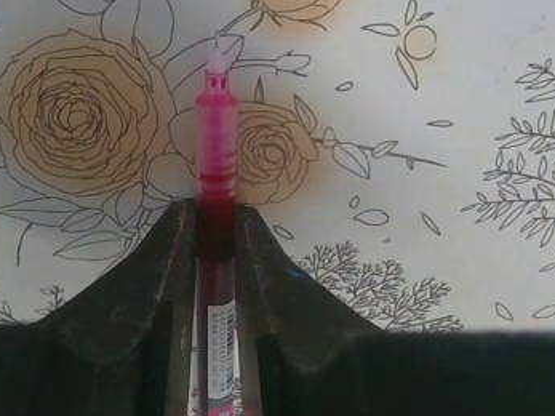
Looking through the camera, the point at (443, 16) is about 14 cm away.
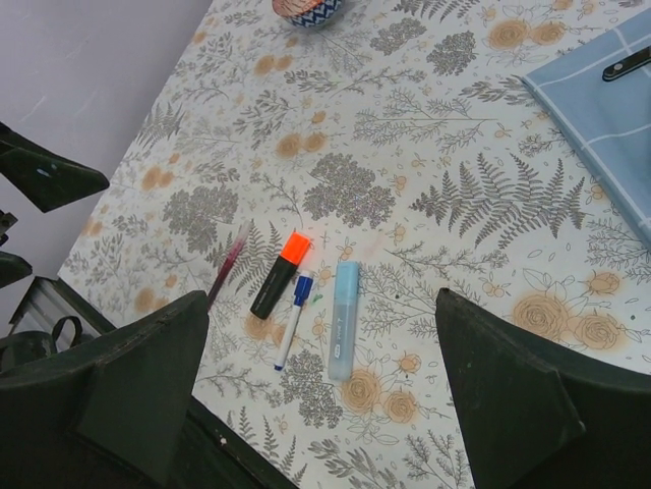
Looking through the camera, the point at (520, 181) is about 37 cm away.
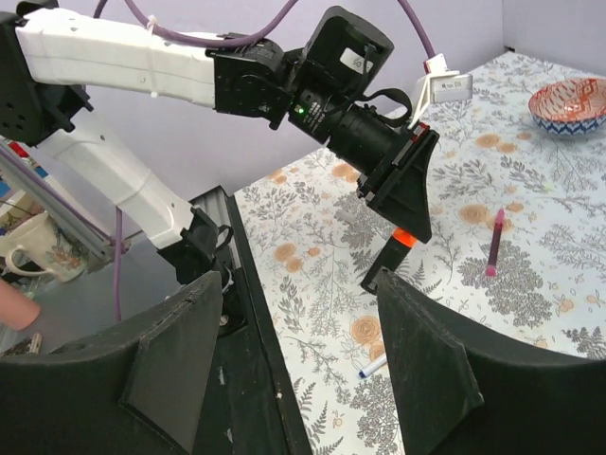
Looking through the camera, the point at (515, 52) is about 83 cm away.
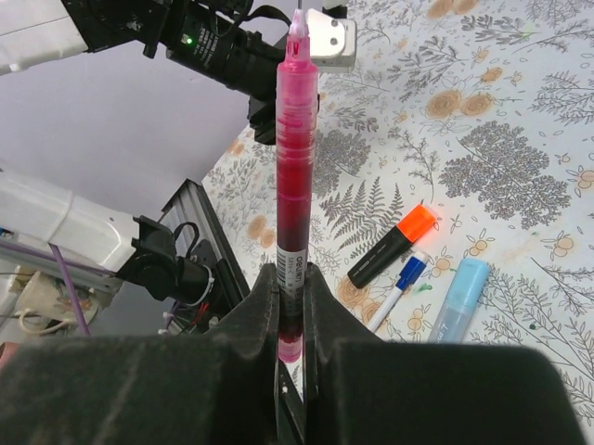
Looking through the camera, the point at (51, 260) is about 73 cm away.
